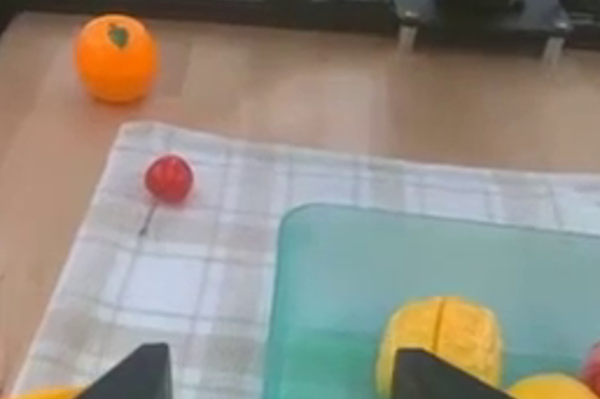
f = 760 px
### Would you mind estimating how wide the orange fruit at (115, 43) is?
About 2.0 inches

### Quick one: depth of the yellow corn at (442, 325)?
About 11.6 inches

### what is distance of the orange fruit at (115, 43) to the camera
About 18.1 inches

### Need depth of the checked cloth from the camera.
About 14.5 inches

